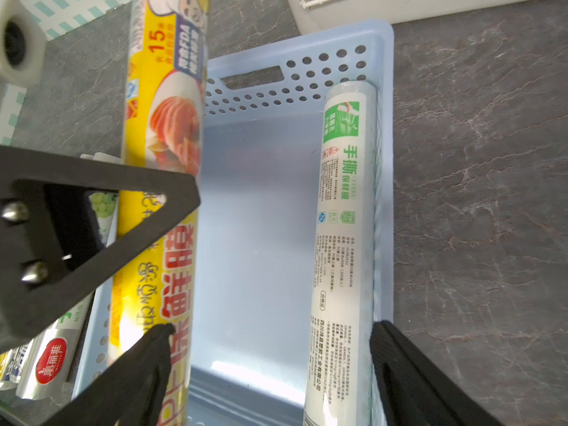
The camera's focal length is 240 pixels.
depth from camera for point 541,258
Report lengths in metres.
About 0.192 metres

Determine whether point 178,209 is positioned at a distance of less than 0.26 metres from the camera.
Yes

